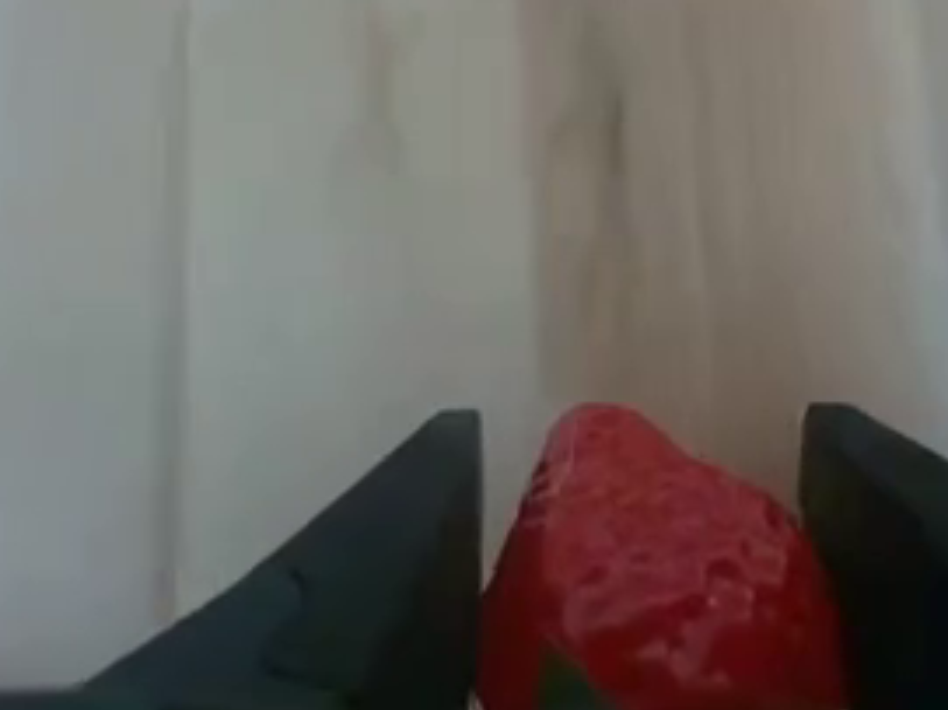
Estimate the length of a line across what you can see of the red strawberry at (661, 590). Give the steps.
True size: about 2.8 cm
Endpoints: (490, 586), (829, 595)
Size in pixels = sqrt((829 - 490)^2 + (595 - 586)^2) = 339 px
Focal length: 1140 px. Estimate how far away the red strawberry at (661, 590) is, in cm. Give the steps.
Depth = focal length * true size / size in pixels = 1140 * 2.8 / 339 = 9.4 cm
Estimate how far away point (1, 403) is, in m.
0.142
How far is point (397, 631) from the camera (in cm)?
6.8
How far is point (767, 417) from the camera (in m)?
0.120
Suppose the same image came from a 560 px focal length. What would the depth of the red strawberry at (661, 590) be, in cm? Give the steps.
Depth = focal length * true size / size in pixels = 560 * 2.8 / 339 = 4.6 cm
